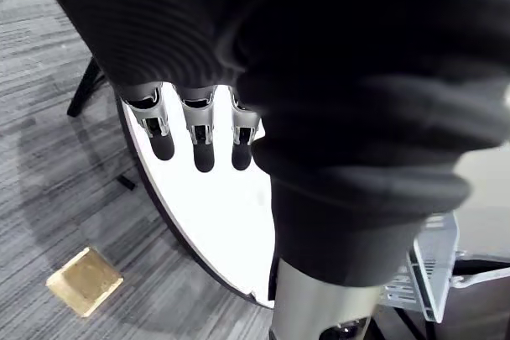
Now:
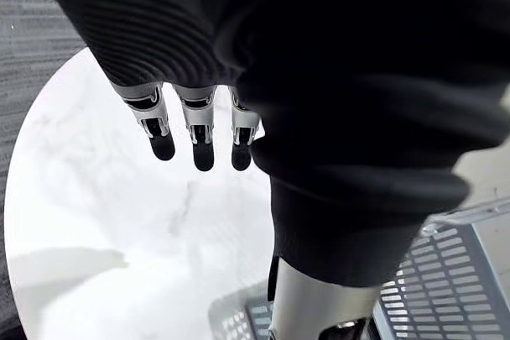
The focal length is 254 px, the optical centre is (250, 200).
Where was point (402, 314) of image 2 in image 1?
hidden
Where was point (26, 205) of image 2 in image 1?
hidden
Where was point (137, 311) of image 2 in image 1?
[228, 180]
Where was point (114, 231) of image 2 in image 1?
hidden
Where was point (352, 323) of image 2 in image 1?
on the gripper
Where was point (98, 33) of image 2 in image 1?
on the gripper
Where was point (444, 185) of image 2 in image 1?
on the gripper
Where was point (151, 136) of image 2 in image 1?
on the gripper
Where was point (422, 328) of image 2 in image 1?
hidden
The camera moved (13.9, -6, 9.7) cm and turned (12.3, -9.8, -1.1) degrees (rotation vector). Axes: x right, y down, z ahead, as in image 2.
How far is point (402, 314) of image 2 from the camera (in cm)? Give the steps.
Match in image 1: hidden, so can't triangulate
Depth ≈ 49.0 cm
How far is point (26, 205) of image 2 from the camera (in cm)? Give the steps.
Match in image 1: hidden, so can't triangulate
Depth ≈ 22.7 cm
